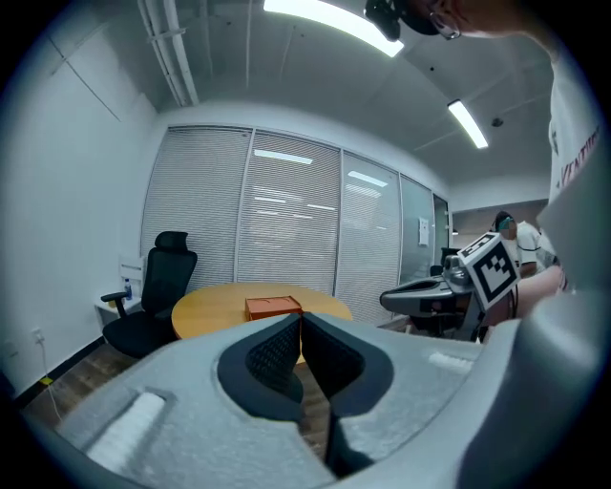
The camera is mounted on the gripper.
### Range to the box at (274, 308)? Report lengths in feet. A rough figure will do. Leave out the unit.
2

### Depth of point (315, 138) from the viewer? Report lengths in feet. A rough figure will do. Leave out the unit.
5

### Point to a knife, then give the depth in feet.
not found

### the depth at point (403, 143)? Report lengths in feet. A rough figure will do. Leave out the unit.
7

